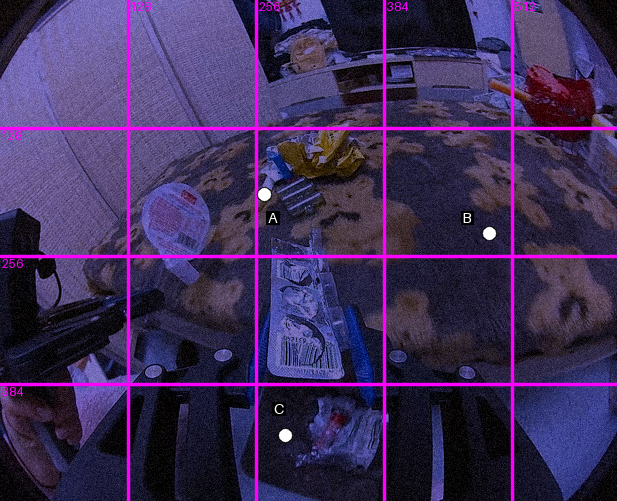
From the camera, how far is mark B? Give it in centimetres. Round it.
approximately 15 centimeters
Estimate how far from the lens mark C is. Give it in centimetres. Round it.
approximately 32 centimeters
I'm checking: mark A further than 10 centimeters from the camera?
yep
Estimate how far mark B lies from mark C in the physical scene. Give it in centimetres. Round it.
approximately 41 centimeters
